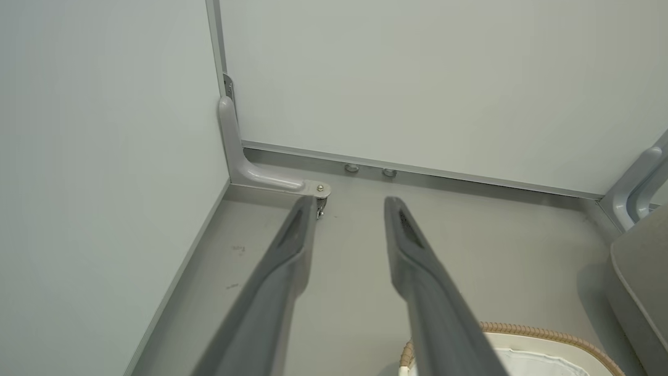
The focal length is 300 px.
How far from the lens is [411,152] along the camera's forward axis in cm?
68.2

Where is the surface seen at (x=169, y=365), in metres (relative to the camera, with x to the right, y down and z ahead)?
(-0.237, 0.257, 0.429)

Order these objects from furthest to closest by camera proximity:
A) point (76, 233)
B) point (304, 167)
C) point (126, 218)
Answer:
point (304, 167)
point (126, 218)
point (76, 233)

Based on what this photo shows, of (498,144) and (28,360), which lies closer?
(28,360)

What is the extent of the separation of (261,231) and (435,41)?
0.48m

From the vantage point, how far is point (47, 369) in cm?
23.6

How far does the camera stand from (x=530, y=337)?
0.38 metres

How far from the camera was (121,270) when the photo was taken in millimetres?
319

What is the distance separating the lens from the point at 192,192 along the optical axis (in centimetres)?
45.3

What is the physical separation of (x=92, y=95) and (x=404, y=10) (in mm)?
458

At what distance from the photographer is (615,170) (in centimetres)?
66.9

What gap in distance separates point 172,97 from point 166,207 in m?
0.14

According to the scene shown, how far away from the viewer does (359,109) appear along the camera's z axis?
0.62 meters

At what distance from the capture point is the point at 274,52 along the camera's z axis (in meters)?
0.56

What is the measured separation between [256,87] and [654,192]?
96.3 cm

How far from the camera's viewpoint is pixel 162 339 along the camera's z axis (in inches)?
17.90

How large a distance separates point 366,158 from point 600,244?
23.89 inches

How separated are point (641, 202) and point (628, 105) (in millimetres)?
293

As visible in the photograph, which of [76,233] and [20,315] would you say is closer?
[20,315]

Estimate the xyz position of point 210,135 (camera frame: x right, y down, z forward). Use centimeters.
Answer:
(-19.7, -8.5, 48.7)

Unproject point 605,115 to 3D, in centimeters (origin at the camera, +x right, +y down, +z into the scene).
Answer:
(55.3, -14.9, 58.1)

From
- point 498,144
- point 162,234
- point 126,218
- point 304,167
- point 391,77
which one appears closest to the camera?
point 126,218

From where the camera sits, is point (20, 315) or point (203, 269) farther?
point (203, 269)
